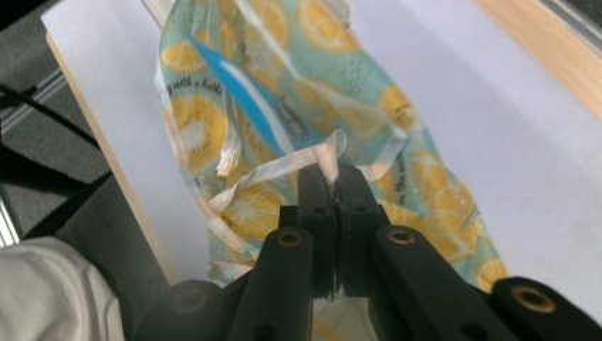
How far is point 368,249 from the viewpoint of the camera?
0.08 metres

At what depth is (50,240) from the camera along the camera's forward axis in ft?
1.71

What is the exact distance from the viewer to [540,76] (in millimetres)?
356

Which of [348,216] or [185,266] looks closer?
[348,216]

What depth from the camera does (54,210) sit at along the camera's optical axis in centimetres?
66.1

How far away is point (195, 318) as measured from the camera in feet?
0.17

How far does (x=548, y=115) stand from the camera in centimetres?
34.6

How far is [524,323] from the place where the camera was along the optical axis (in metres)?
0.05

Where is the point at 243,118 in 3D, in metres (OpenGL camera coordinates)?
(-0.027, 0.024, -0.145)

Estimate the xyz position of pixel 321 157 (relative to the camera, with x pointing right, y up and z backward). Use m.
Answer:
(0.008, 0.005, -0.115)

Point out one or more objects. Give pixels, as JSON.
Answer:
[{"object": "white handle strip", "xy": [320, 152]}, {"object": "bag", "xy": [284, 107]}]

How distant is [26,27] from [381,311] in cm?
203.2

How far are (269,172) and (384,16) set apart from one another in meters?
0.37

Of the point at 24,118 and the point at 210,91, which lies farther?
the point at 24,118

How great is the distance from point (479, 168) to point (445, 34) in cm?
17.2

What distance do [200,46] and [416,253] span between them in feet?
0.46

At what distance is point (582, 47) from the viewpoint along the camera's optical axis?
36.9 centimetres
